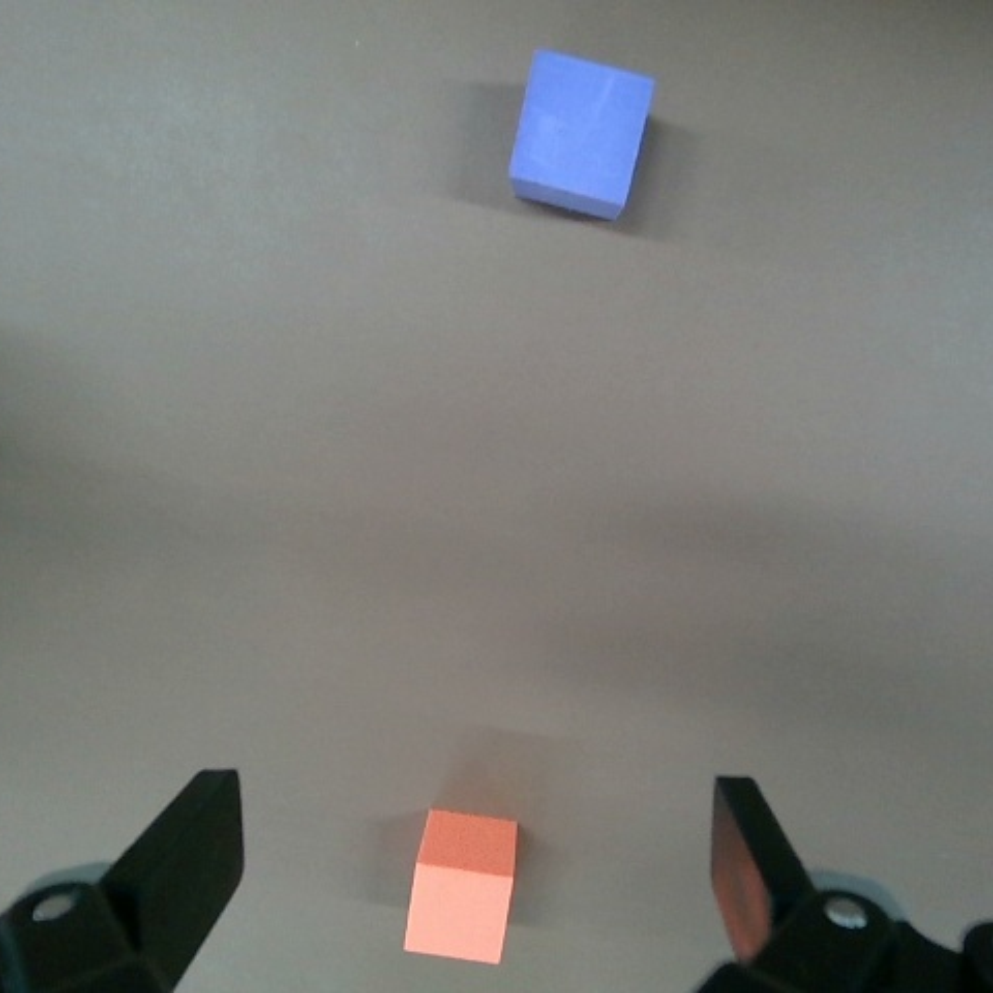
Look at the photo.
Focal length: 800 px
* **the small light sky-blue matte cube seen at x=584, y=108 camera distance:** 38.9 cm.
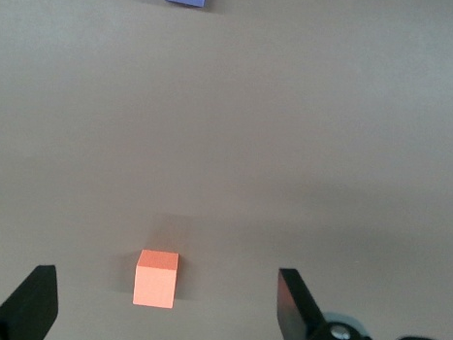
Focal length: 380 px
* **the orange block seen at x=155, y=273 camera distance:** 56.3 cm.
